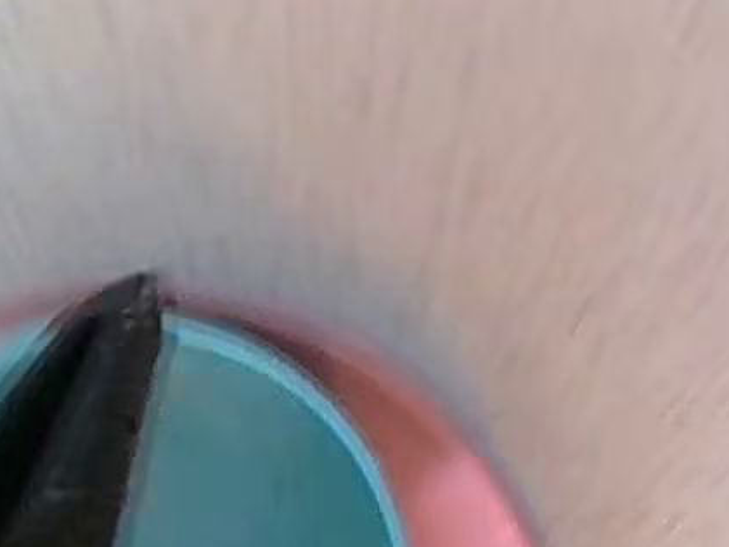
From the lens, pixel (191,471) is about 27.2 cm away.
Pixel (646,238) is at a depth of 26.6 cm.
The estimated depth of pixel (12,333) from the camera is 26.1 cm.
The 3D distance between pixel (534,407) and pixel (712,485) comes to 4.7 cm.
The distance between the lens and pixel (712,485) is 26.5 cm.
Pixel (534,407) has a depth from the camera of 26.4 cm.
